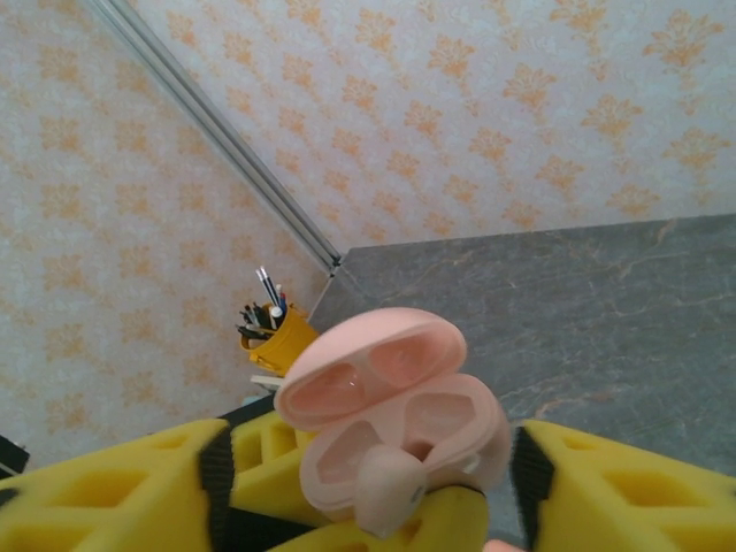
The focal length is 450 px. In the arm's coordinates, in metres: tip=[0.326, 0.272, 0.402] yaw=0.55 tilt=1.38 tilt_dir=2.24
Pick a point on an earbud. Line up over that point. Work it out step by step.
Earbud: at (392, 476)
Going straight down, the gripper lands at: (386, 451)
Gap right in the picture ≈ 0.000 m
Gap up in the picture ≈ -0.005 m
Picture right, in the arm's axes = (cos(yaw), sin(yaw)) = (cos(0.55), sin(0.55)) = (0.853, 0.523)
Picture up, in the arm's axes = (-sin(yaw), cos(yaw)) = (-0.523, 0.853)
Move = gap right * picture right + gap up * picture up = 0.000 * (0.853, 0.523) + (-0.005) * (-0.523, 0.853) = (0.003, -0.004) m
Target = tip + move = (0.326, 0.272) + (0.003, -0.004) = (0.329, 0.268) m
Length of the move = sqrt(0.003^2 + (-0.004)^2) = 0.005 m
Lined up already (within 0.02 m)? 0.005 < 0.02, so yes
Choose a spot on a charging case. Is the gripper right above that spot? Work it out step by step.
Charging case: at (380, 390)
Going straight down, the gripper lands at: (386, 451)
Gap right in the picture ≈ -0.002 m
Gap up in the picture ≈ 0.016 m
Picture right, in the arm's axes = (cos(yaw), sin(yaw)) = (cos(0.55), sin(0.55)) = (0.853, 0.523)
Picture up, in the arm's axes = (-sin(yaw), cos(yaw)) = (-0.523, 0.853)
Move = gap right * picture right + gap up * picture up = -0.002 * (0.853, 0.523) + 0.016 * (-0.523, 0.853) = (-0.010, 0.013) m
Target = tip + move = (0.326, 0.272) + (-0.010, 0.013) = (0.316, 0.285) m
Length of the move = sqrt((-0.010)^2 + 0.013^2) = 0.016 m
Lined up (within 0.02 m)? 0.016 < 0.02, so yes
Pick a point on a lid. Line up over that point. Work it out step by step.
Lid: at (382, 351)
Going straight down, the gripper lands at: (386, 451)
Gap right in the picture ≈ 0.004 m
Gap up in the picture ≈ 0.020 m
Picture right, in the arm's axes = (cos(yaw), sin(yaw)) = (cos(0.55), sin(0.55)) = (0.853, 0.523)
Picture up, in the arm's axes = (-sin(yaw), cos(yaw)) = (-0.523, 0.853)
Move = gap right * picture right + gap up * picture up = 0.004 * (0.853, 0.523) + 0.020 * (-0.523, 0.853) = (-0.007, 0.019) m
Target = tip + move = (0.326, 0.272) + (-0.007, 0.019) = (0.319, 0.291) m
Length of the move = sqrt((-0.007)^2 + 0.019^2) = 0.02025 m
Lined up already (within 0.02 m)? 0.02025 >= 0.02, so no
